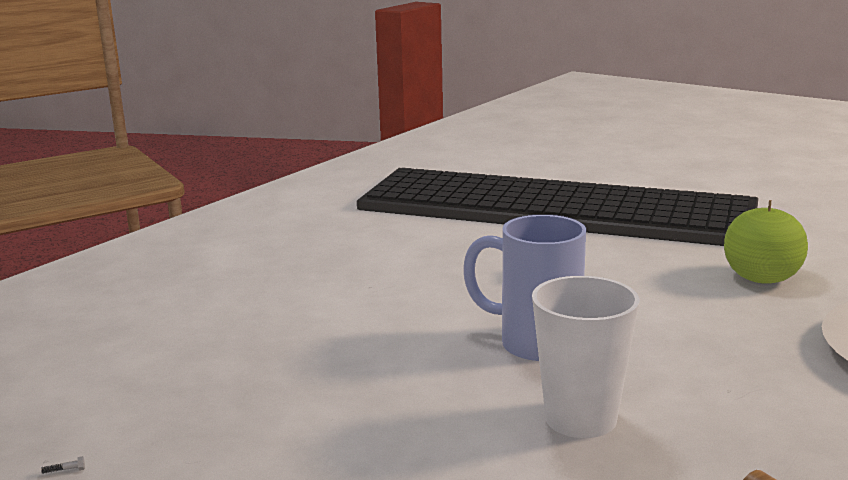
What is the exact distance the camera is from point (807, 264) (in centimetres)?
93.9

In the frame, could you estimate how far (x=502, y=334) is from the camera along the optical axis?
0.799 meters

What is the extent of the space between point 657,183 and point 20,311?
72.9 centimetres

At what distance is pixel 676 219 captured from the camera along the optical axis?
1016mm

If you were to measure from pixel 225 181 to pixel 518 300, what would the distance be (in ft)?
9.778

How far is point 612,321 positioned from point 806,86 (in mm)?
3301

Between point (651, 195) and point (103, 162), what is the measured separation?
5.032ft

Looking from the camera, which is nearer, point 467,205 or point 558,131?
point 467,205

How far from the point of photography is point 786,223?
0.869m

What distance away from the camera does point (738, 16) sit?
3.566 meters

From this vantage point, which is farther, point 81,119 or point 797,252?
point 81,119

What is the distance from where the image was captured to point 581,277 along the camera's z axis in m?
0.687

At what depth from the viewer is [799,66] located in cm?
357.9

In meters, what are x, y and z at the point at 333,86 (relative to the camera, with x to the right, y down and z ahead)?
(-0.375, -0.637, 4.028)

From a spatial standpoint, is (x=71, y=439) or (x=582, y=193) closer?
(x=71, y=439)

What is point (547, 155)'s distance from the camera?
1.308 m

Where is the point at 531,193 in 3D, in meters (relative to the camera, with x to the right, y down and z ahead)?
(0.123, -0.053, 1.110)
